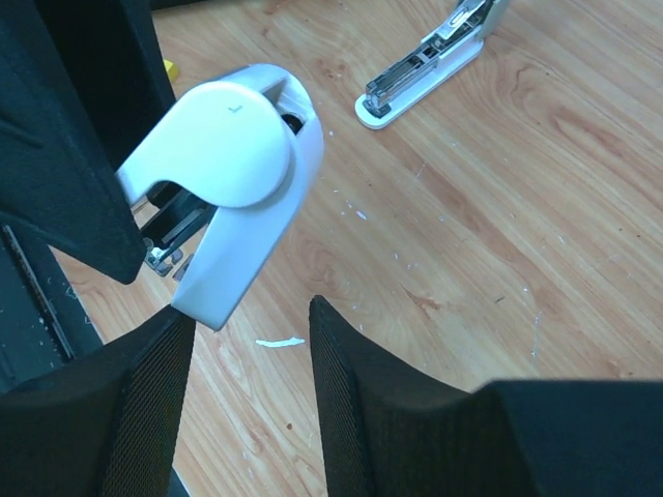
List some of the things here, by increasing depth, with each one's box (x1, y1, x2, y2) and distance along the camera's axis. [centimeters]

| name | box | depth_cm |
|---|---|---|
| white stapler | [116, 64, 323, 330] | 8.5 |
| white stapler | [355, 0, 510, 129] | 30.6 |

